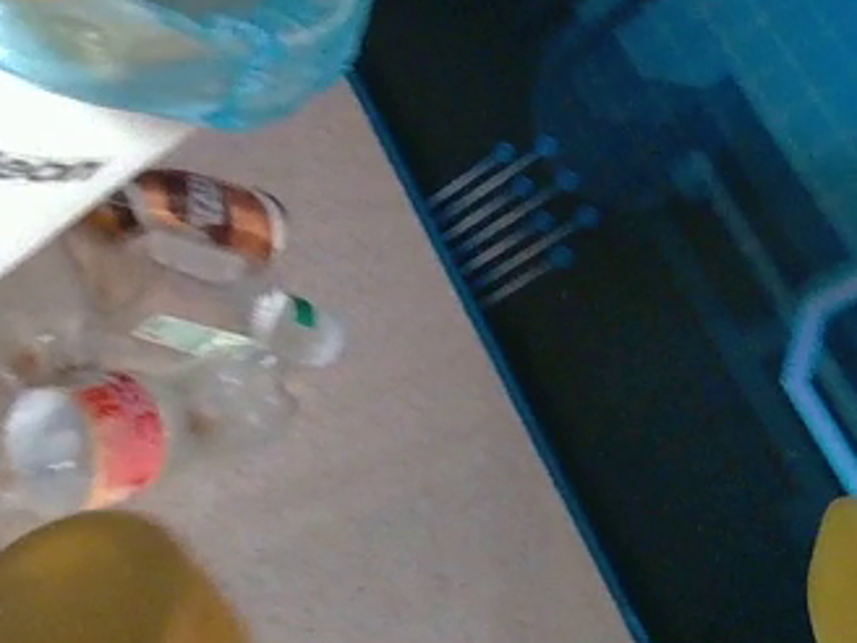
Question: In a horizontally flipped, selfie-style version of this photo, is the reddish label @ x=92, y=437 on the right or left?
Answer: Right.

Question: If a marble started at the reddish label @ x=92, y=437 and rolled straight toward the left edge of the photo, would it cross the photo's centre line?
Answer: No.

